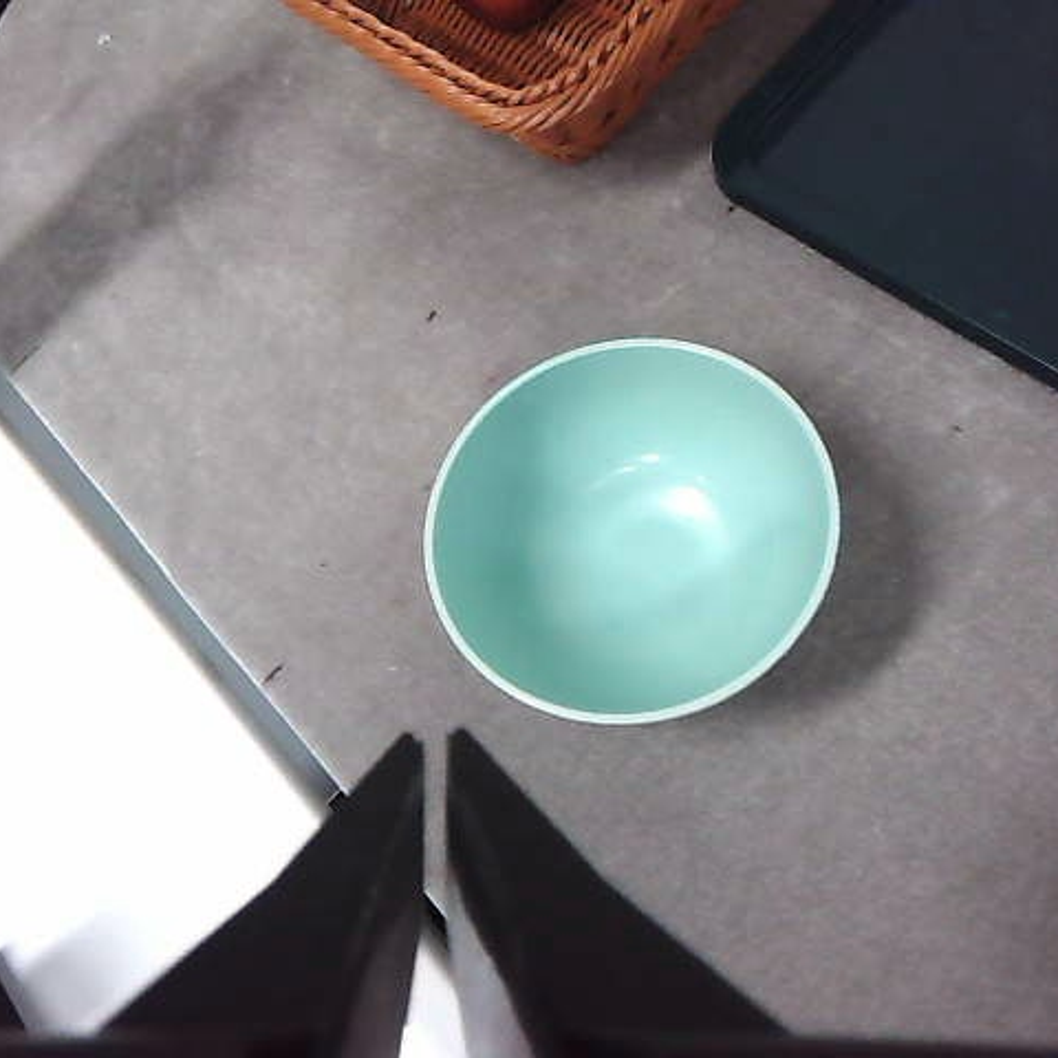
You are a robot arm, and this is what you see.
the bowl broader than 6 centimeters
(yes/no) Yes
Depth reading at the bowl, in cm? 34.2 centimeters.
